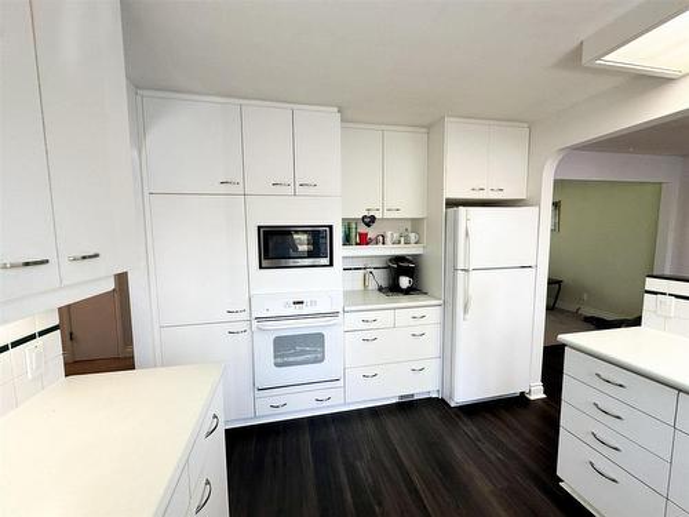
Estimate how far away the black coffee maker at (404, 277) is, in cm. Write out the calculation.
Endpoints: (403, 255), (403, 293)
Real size: about 36.7 cm
Apparent size = 293 - 255 = 38 px
Focal length: about 310 px
Distance from the camera = focal length * real size / apparent size = 310 * 36.7 / 38 = 299.4 cm
